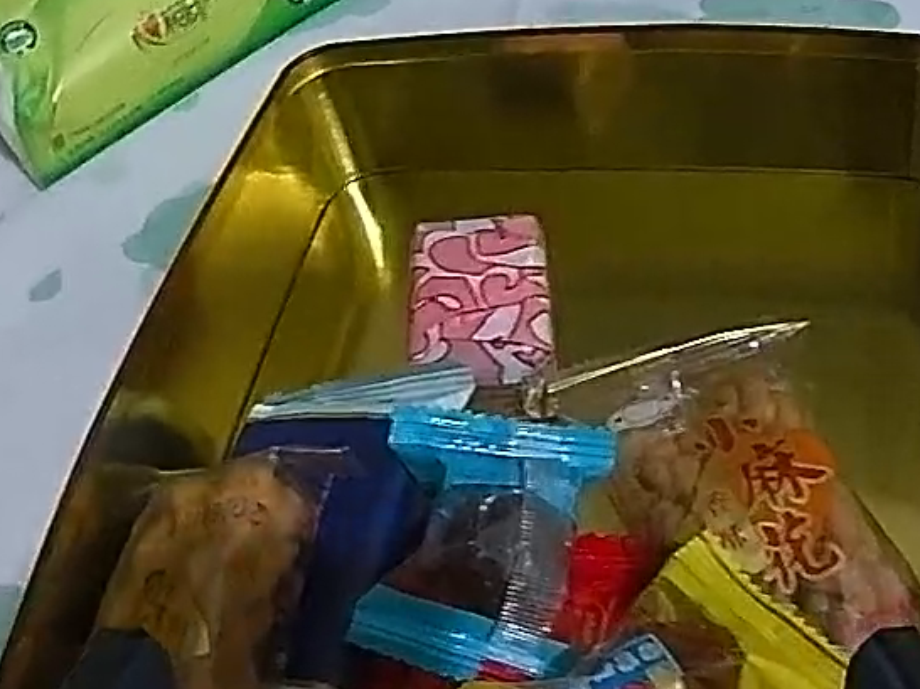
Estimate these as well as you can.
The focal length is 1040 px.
[request] Edge to edge, how wide is the pink packet located at <482, 292>?
Options: 7.5 cm | 11.4 cm | 4.9 cm | 3.2 cm
[reply] 3.2 cm
[request] Where along the depth axis is the green tissue box located at <137, 5>, counting from the camera?
Options: 15.6 cm | 32.5 cm
[reply] 32.5 cm
[request] Which sits further from the lens, the wrapped snacks located at <516, 570> or the pink packet located at <482, 292>?
Options: the wrapped snacks | the pink packet
[reply] the pink packet
